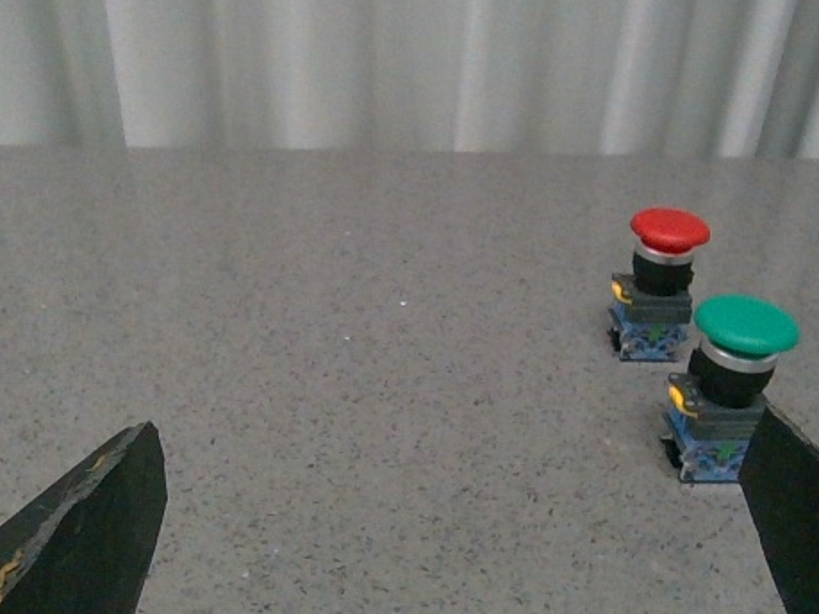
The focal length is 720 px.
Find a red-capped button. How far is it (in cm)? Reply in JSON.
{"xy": [670, 231], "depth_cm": 34.9}
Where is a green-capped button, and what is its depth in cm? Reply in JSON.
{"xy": [744, 325], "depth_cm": 27.3}
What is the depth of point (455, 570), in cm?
26.3
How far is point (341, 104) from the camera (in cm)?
67.0
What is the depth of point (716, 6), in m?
0.636
